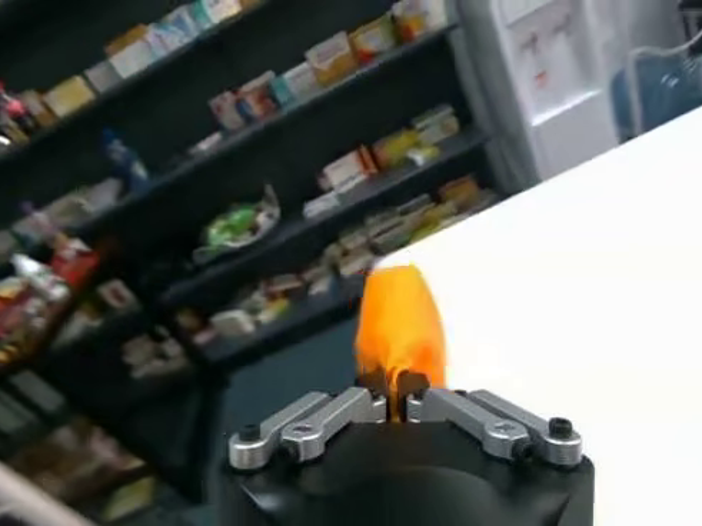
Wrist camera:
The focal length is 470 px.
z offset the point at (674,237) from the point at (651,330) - 0.06 m
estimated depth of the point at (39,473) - 1.95 m
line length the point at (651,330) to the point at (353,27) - 1.57 m
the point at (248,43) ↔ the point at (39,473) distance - 1.89 m
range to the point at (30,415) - 2.20 m
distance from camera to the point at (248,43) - 1.64 m
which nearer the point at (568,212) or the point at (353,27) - the point at (568,212)
